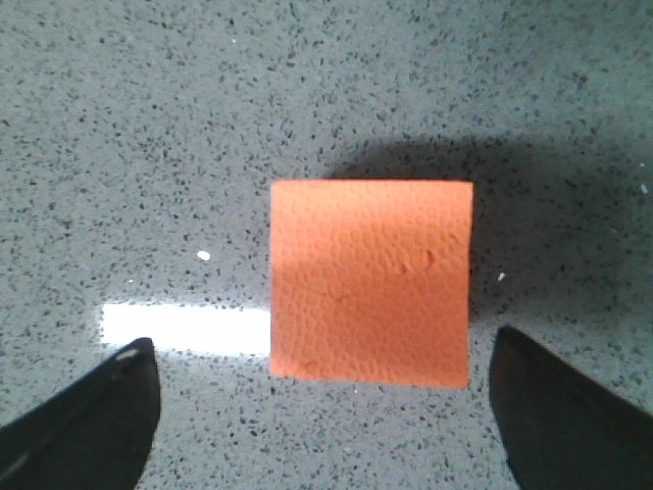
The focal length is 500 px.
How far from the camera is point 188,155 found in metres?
0.220

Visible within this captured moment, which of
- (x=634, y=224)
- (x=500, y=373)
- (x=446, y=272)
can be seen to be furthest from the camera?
(x=634, y=224)

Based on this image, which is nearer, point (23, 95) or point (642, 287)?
point (642, 287)

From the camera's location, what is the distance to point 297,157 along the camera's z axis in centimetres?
21.3

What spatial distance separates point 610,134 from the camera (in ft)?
0.637

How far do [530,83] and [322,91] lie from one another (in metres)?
0.082

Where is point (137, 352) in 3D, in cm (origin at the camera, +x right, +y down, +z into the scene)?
(-3.8, 2.4, 10.2)

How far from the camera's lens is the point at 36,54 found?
23.0 centimetres

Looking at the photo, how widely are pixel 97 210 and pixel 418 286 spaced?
155 mm

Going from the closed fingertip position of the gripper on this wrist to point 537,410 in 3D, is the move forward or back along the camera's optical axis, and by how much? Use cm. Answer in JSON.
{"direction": "back", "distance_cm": 2.2}

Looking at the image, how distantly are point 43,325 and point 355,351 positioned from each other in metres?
0.163

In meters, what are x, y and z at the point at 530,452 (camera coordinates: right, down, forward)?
(0.040, 0.043, 0.098)

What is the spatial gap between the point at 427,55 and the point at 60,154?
0.547 ft

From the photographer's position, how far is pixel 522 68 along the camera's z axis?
0.650 ft

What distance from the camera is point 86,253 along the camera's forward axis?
0.754ft

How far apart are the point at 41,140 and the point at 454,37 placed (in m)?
0.187

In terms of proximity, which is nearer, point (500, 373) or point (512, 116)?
point (500, 373)

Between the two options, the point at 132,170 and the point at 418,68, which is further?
the point at 132,170

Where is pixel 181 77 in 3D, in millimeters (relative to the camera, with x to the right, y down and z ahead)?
(-62, -68, 220)

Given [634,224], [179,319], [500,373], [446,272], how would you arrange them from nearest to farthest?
[500,373] → [446,272] → [634,224] → [179,319]

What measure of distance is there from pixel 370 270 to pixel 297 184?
3.4 cm

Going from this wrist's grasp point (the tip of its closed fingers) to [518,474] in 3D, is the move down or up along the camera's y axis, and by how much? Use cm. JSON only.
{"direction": "down", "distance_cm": 1.8}

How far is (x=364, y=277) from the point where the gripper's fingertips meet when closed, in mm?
38

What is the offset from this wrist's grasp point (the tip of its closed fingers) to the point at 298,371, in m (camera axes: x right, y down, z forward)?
(-0.011, 0.010, 0.037)

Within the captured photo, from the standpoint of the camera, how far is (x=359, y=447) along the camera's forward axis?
215 millimetres

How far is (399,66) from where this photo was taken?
0.673ft

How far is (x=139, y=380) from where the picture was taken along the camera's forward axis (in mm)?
101
